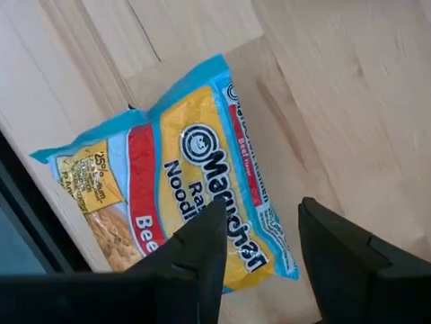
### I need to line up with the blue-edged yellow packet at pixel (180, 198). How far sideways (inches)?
Just about 1.7 in left.

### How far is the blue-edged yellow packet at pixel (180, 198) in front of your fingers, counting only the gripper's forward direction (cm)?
About 4.7 cm.

